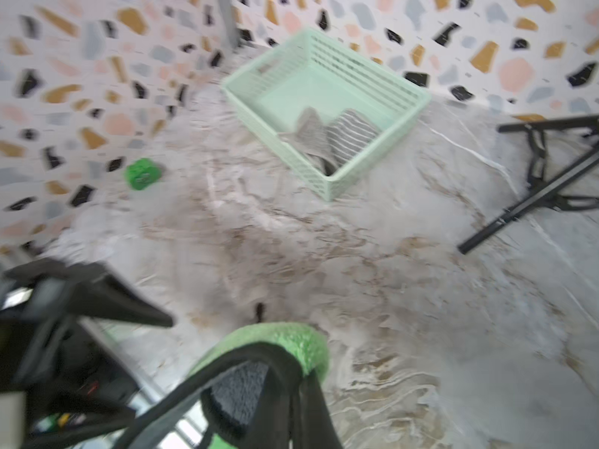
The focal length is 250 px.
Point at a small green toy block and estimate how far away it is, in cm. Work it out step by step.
Pixel: (143, 173)
Edges: (128, 182), (155, 165)
Size in pixels = sqrt((155 - 128)**2 + (182 - 165)**2) = 32 px
Physical size ~ 6.2 cm
Depth = focal length * physical size / size in pixels = 250 * 6.2 / 32 = 48.4 cm
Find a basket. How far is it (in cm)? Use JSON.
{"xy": [310, 72], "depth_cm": 62.3}
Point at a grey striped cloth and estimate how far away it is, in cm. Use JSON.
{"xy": [350, 130], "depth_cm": 50.6}
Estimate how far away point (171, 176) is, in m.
0.54
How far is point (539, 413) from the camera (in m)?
0.31
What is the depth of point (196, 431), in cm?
34.1
